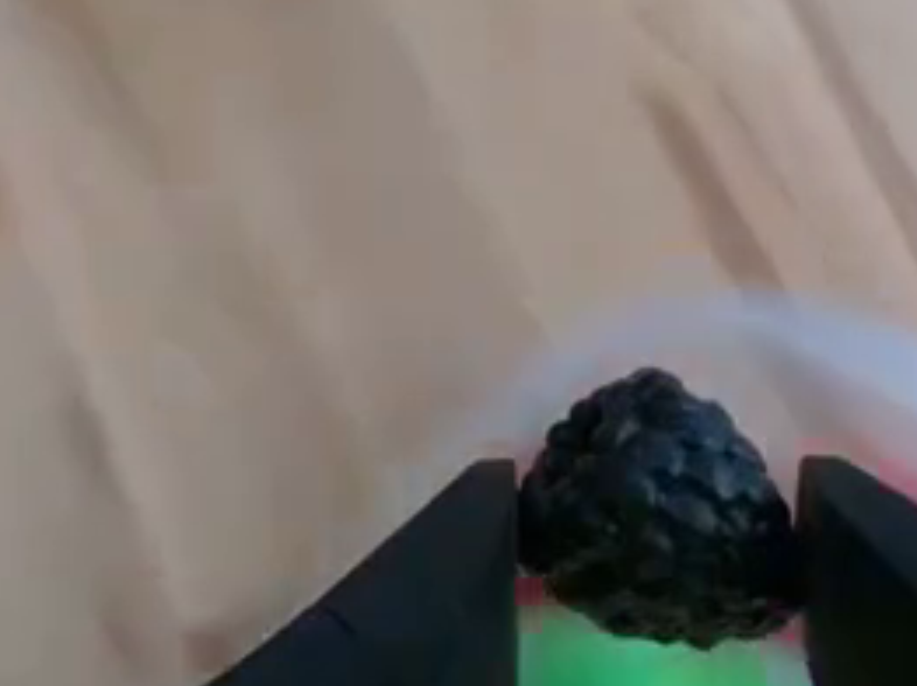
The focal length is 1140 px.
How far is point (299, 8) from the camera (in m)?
0.254
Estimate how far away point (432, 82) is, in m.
0.254
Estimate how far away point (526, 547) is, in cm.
10.4
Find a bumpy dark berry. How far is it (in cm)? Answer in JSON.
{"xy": [656, 519], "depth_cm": 10.0}
